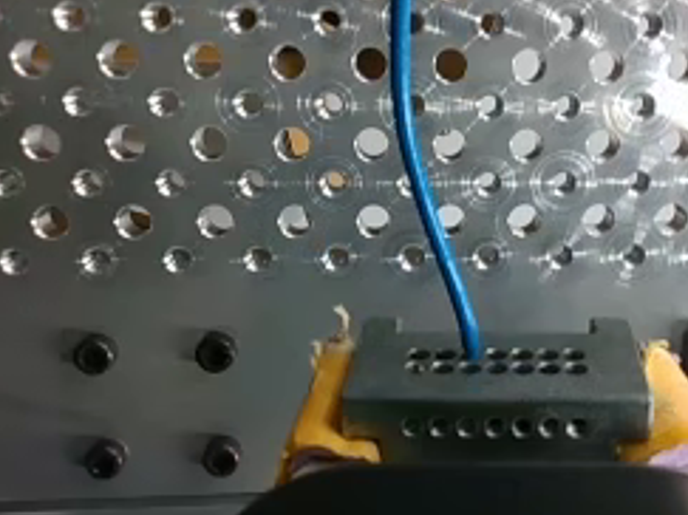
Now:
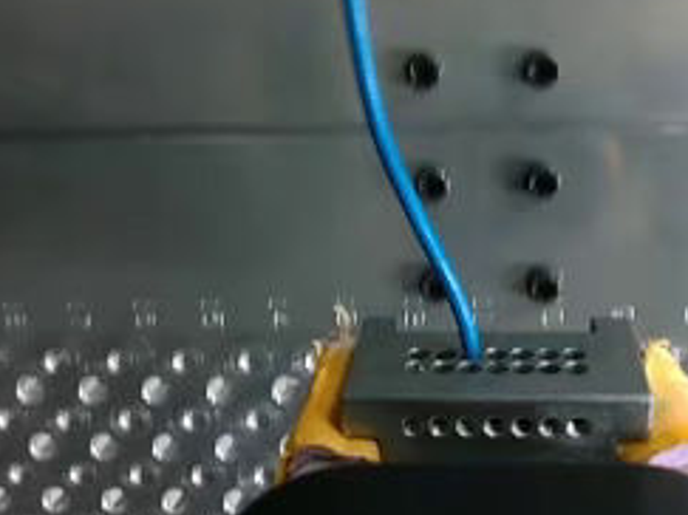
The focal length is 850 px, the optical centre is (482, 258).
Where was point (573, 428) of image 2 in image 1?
moved
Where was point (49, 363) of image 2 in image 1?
out of view
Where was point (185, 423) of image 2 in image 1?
out of view
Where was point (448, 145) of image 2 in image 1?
out of view
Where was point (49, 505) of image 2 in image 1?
out of view
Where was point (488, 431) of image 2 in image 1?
moved
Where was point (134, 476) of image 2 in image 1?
out of view
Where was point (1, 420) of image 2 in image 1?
out of view
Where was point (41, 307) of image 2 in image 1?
out of view
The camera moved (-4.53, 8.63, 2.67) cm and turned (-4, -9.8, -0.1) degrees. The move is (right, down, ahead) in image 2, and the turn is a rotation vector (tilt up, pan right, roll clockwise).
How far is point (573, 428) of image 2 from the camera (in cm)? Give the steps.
Same point in image 1: it moved, so can't triangulate
Estimated depth ≈ 11.3 cm
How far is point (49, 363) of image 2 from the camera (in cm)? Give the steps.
Same point in image 1: out of view, so can't triangulate
Estimated depth ≈ 25.9 cm
